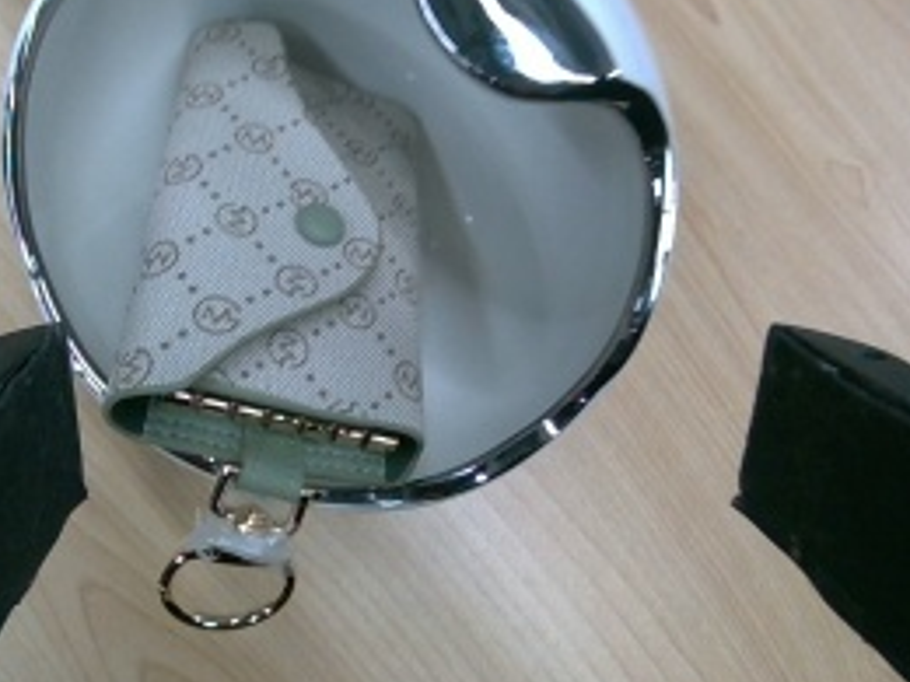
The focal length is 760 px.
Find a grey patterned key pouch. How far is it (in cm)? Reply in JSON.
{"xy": [267, 375], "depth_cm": 14.3}
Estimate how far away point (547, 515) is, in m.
0.236
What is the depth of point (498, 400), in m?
0.159
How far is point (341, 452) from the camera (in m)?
0.154
